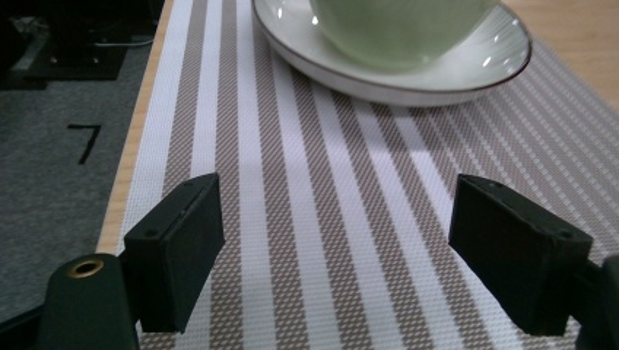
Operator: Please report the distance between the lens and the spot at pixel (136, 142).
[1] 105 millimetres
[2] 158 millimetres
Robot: [2] 158 millimetres
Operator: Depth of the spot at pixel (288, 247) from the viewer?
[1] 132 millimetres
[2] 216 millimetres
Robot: [1] 132 millimetres
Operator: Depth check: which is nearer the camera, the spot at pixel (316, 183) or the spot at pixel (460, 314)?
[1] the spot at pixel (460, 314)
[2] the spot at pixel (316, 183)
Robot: [1] the spot at pixel (460, 314)
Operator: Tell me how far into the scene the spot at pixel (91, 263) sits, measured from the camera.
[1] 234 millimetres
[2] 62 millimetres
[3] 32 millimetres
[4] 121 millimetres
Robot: [2] 62 millimetres
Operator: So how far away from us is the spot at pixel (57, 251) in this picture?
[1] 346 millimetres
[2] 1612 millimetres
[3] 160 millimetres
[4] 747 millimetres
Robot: [4] 747 millimetres
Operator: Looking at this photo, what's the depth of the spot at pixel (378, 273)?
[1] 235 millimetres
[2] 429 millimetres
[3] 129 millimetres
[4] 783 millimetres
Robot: [3] 129 millimetres
